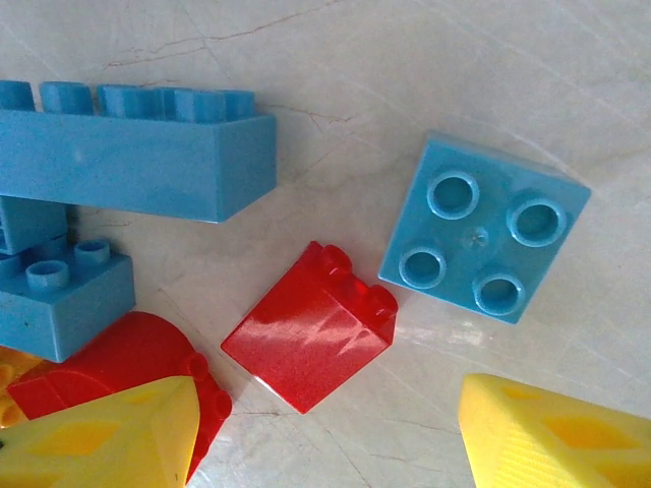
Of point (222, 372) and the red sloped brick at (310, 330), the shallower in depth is the red sloped brick at (310, 330).
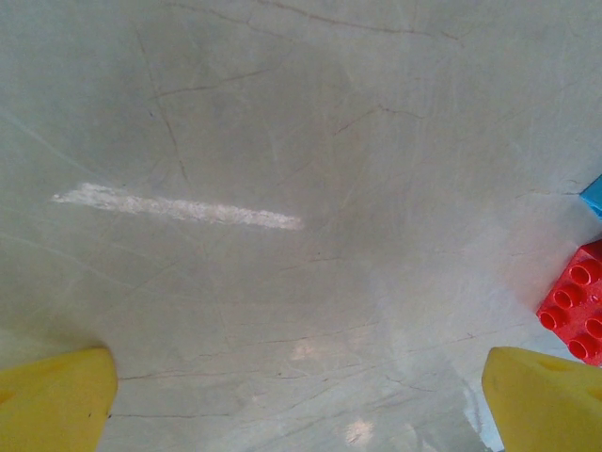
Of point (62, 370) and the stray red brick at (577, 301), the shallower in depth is point (62, 370).
